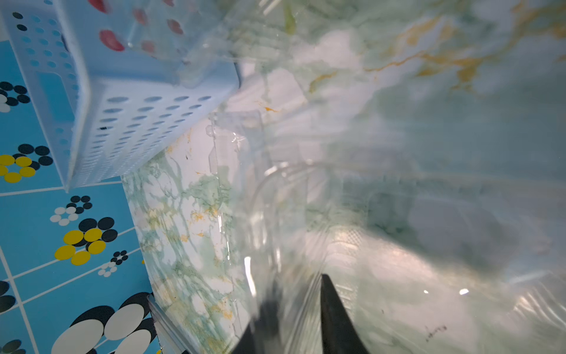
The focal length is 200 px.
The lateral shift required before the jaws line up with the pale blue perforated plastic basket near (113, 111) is 10.0 cm to the left.
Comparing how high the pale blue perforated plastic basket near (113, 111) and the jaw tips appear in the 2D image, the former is higher.
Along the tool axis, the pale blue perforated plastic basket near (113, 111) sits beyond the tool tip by 4.7 cm.
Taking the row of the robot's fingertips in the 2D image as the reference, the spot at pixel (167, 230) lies above it.
